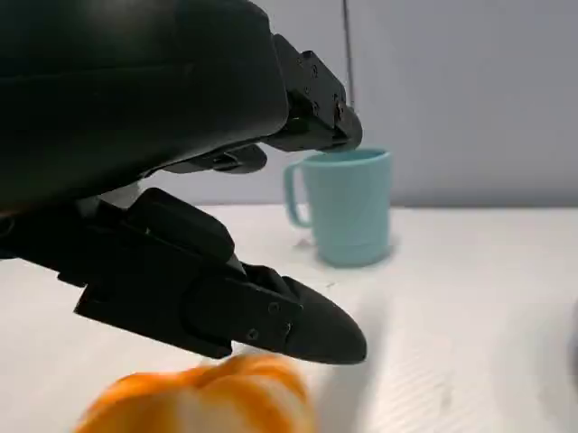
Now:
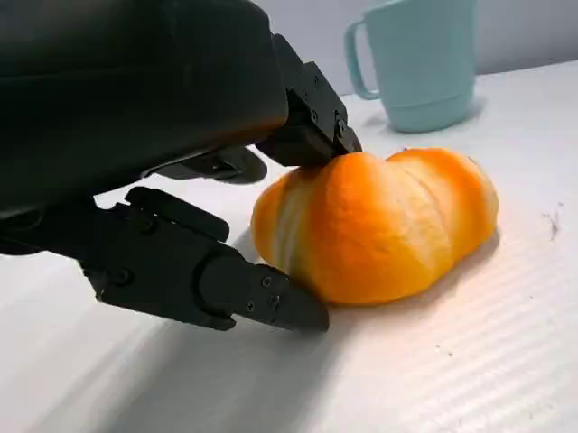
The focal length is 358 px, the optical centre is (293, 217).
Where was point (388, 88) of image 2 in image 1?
[321, 228]
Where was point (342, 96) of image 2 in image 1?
[278, 204]
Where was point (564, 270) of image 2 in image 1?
out of view
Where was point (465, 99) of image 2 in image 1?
[383, 243]
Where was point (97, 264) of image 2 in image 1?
on the gripper
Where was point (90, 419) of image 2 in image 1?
out of view
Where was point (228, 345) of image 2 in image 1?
out of view
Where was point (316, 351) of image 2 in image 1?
out of view
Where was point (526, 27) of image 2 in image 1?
[431, 176]
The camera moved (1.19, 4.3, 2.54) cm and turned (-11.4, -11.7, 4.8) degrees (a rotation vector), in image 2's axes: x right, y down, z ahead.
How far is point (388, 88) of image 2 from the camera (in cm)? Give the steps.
Match in image 1: (321, 228)
Lens distortion: small
Without the rotation = (321, 228) rotated by (11.4, 11.7, -4.8) degrees = (396, 149)
Parallax in y = 149 - 88 = 61 px
Pixels from centre = 149 - 217 = -68 px
Depth = (focal length · move down - pixels from centre · move ahead) / parallax = (358 · 4.3 - (-68) · 2.54) / 61 = (1539.4 - (-172.72)) / 61 = 1712.12 / 61 = 28.1 cm
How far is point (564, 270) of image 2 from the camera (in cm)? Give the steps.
Match in image 1: out of view, so can't triangulate
Depth ≈ 12.1 cm
